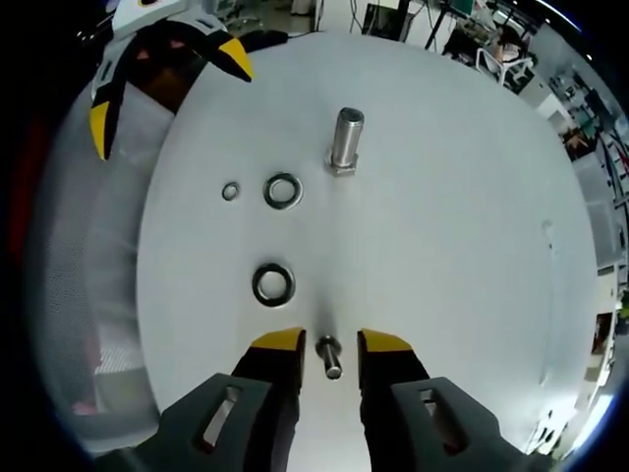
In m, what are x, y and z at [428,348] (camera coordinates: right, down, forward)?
(0.095, 0.097, 0.151)

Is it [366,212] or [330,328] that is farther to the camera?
[366,212]

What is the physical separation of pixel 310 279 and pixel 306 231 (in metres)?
0.039

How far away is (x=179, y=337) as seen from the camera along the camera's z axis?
143 millimetres

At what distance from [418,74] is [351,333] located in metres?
0.399

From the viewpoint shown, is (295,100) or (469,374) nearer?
(469,374)

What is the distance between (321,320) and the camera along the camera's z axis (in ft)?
0.508

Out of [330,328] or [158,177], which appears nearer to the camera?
[330,328]

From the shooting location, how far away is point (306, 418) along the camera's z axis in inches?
5.18

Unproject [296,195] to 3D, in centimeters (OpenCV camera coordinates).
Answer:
(-2.3, -3.9, 17.7)

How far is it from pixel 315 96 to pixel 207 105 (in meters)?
0.147

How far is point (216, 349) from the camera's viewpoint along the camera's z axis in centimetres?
14.4

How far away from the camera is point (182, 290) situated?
0.504 ft

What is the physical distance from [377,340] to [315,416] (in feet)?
0.386

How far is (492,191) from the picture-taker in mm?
196

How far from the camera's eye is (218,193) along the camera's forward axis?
17.7 cm

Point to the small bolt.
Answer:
(331, 363)

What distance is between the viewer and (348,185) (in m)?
0.183
